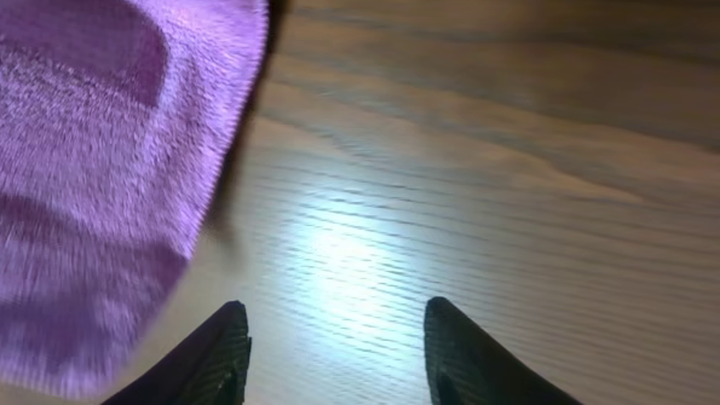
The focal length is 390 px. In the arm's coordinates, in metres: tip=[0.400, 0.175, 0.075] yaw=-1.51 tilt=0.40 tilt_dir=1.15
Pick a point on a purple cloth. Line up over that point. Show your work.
Purple cloth: at (103, 58)
Going straight down, the gripper lands at: (398, 220)
Gap right in the image ≈ -0.155 m
Gap up in the image ≈ 0.071 m
Image right, in the arm's axes = (cos(yaw), sin(yaw)) = (cos(-1.51), sin(-1.51)) = (0.061, -0.998)
Image up, in the arm's axes = (-sin(yaw), cos(yaw)) = (0.998, 0.061)
Move = gap right · image right + gap up · image up = -0.155 · (0.061, -0.998) + 0.071 · (0.998, 0.061) = (0.061, 0.159) m
Goal = tip + move = (0.400, 0.175) + (0.061, 0.159) = (0.461, 0.334) m
Distance to move = √(0.061² + 0.159²) = 0.170 m
Lined up before the move (within 0.02 m)? 0.170 ≥ 0.02, so no
